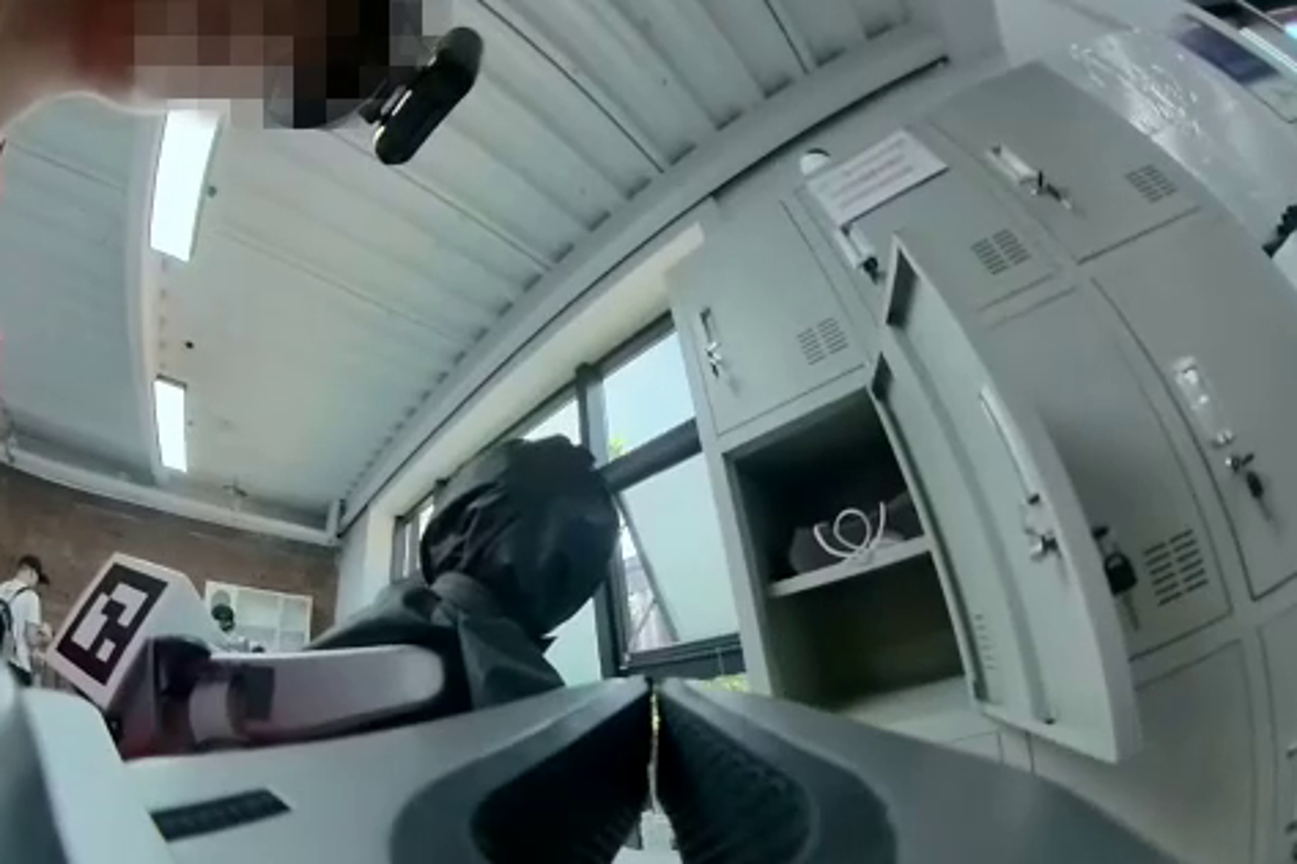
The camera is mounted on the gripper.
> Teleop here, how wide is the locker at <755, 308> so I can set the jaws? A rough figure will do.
approx. 255mm
